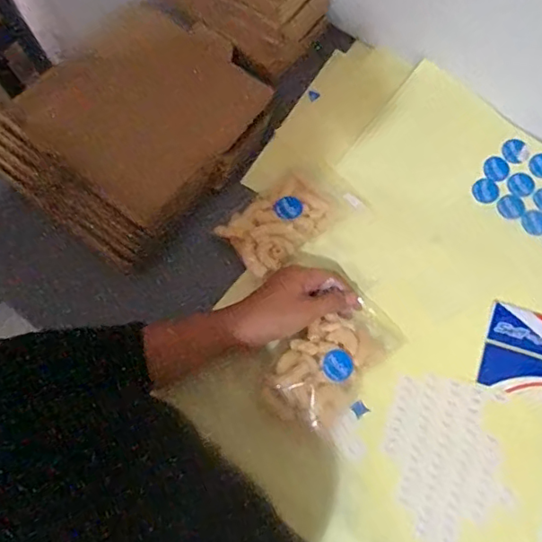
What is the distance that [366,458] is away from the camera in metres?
0.543

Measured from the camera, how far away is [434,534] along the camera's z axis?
1.709 ft

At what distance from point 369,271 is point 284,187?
125mm

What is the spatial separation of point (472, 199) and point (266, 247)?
23.0 cm

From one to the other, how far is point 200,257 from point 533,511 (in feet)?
1.377

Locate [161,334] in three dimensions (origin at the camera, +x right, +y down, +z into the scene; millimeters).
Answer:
(-99, 57, 515)

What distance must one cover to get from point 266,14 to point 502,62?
27.8 cm

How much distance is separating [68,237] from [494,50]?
523 millimetres

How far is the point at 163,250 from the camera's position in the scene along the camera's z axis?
651 millimetres

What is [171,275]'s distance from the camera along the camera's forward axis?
2.158 feet

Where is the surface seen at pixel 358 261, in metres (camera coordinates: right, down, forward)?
(0.091, -0.010, 0.592)

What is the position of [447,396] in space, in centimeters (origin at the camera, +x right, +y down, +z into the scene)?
(17.1, 12.1, 55.0)

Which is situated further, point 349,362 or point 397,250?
point 397,250

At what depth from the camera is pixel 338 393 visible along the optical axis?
0.543 meters

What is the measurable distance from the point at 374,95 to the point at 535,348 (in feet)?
1.078

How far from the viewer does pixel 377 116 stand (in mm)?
645

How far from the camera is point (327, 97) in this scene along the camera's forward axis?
658 millimetres

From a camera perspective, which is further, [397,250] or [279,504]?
[397,250]

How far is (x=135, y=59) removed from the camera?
63.1 centimetres

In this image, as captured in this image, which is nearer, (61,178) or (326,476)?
(326,476)

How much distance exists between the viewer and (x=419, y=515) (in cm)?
52.8
